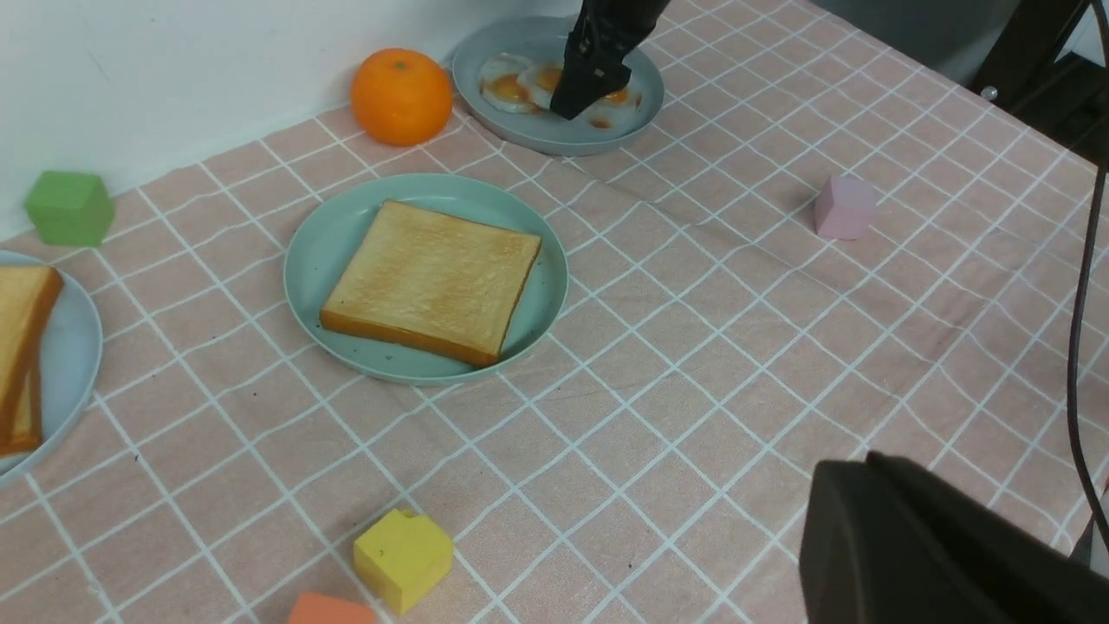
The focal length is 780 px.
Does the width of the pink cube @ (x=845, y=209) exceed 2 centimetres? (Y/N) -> Y
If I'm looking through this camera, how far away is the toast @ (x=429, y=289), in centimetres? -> The toast @ (x=429, y=289) sits about 52.8 centimetres away.
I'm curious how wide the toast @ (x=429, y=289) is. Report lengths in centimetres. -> 11.8 centimetres
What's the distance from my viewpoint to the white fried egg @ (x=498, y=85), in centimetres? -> About 70.4 centimetres from the camera.
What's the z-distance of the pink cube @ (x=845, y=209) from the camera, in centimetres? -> Estimated at 63.6 centimetres.
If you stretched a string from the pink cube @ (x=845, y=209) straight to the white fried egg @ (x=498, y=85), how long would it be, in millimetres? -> Somewhere around 318 millimetres.
